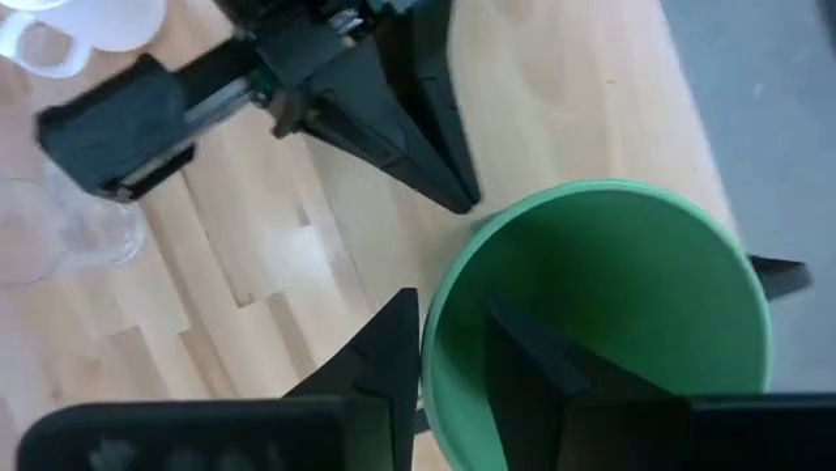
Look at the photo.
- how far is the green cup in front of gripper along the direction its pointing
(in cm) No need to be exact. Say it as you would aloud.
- four centimetres
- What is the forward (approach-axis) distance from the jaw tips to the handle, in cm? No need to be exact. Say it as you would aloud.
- twenty-eight centimetres
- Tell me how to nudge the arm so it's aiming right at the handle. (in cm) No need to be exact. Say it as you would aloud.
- thirty centimetres to the left and six centimetres up
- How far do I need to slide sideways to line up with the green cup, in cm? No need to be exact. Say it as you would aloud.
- five centimetres to the right
